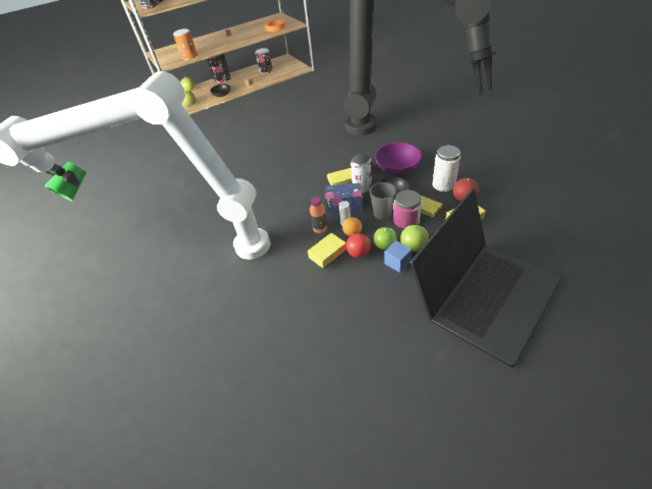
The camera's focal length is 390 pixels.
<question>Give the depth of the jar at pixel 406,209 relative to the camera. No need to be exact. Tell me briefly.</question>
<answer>The camera is 1.2m from the jar at pixel 406,209.</answer>
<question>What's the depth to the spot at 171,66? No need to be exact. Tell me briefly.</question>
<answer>Close to 1.7m.</answer>
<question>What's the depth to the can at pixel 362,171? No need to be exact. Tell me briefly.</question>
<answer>Approximately 1.3m.</answer>
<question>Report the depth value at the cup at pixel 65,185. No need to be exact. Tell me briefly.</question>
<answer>I'd say 1.1m.</answer>
